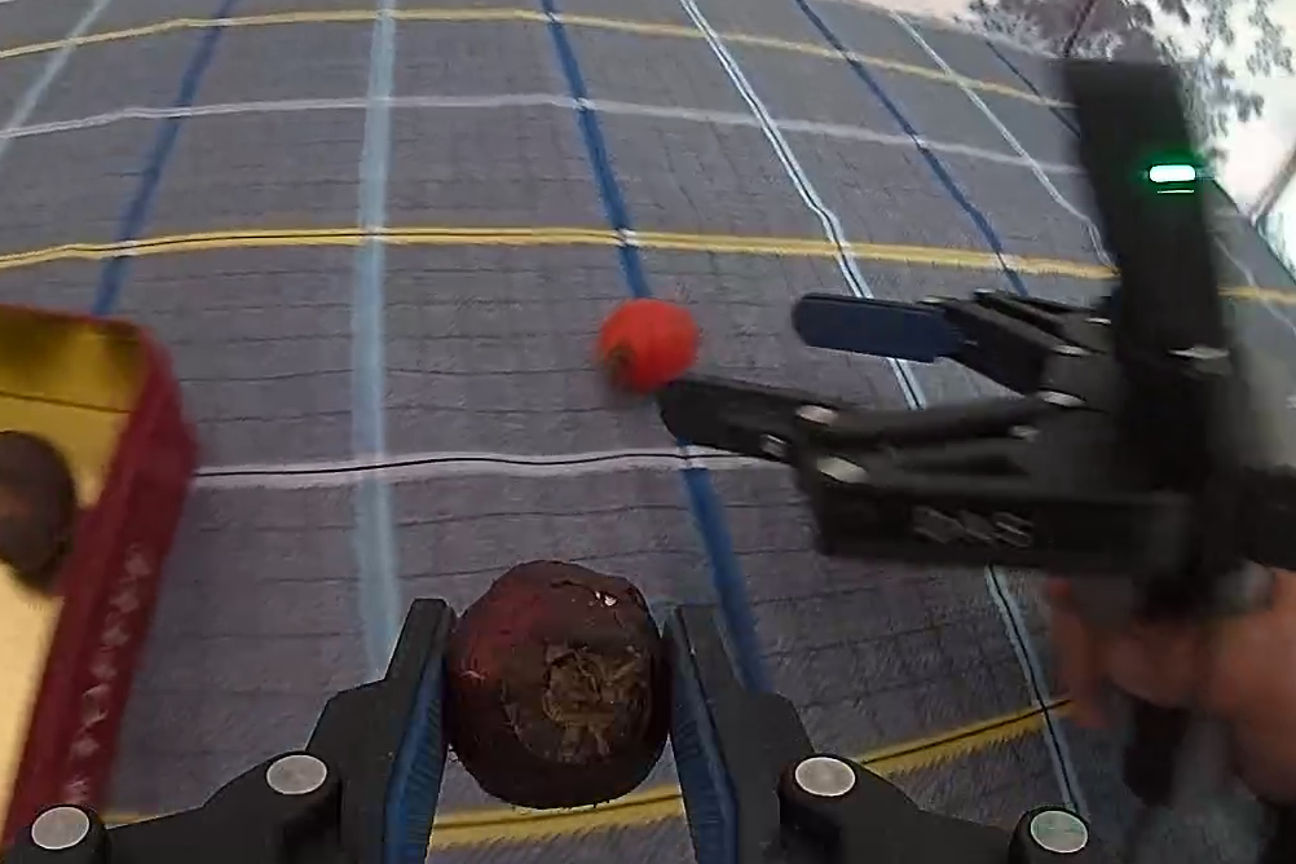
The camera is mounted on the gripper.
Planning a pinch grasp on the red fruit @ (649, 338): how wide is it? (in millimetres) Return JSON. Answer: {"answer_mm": 34}
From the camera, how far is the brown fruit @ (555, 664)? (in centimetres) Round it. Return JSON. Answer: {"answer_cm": 10}
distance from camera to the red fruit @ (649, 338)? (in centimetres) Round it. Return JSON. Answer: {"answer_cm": 26}
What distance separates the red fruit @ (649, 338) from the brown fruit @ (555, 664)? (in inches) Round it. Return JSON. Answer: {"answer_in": 7}
